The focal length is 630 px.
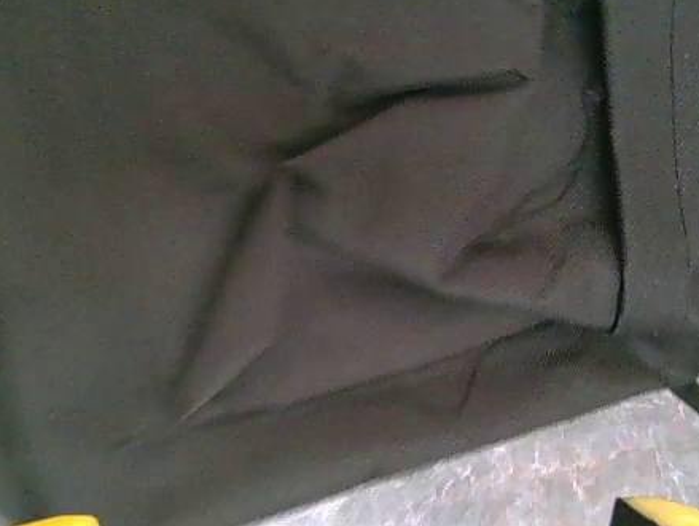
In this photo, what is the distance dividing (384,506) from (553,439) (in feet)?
0.302

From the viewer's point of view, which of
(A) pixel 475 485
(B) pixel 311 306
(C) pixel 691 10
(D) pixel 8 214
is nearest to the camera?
(D) pixel 8 214

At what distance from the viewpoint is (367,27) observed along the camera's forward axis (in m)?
0.159

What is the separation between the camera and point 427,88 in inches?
6.50

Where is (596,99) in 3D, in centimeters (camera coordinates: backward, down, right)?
(-18.0, -4.6, 7.0)

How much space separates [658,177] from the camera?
183 millimetres

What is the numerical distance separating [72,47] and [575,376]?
0.168 m

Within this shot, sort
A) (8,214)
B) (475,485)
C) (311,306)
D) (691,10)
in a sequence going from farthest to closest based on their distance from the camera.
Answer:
(475,485) → (691,10) → (311,306) → (8,214)

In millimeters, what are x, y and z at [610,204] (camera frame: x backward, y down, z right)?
(-184, -17, 76)

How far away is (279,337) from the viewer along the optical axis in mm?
160

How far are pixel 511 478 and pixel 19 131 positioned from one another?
254 mm

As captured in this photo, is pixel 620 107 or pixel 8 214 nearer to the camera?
pixel 8 214

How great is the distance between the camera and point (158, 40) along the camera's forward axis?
14.5 cm

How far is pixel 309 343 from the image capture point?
0.164 metres

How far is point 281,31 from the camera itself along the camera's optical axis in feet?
0.506

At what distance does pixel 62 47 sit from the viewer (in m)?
0.138

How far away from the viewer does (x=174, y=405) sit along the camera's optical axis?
148 mm

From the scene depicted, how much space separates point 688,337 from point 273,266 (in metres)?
0.139

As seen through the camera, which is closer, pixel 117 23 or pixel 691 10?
pixel 117 23

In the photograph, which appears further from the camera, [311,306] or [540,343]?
[540,343]

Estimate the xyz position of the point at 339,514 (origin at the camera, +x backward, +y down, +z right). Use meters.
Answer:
(-0.266, 0.109, -0.004)

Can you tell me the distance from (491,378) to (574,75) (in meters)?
0.090

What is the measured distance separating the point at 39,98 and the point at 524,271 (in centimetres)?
12.9
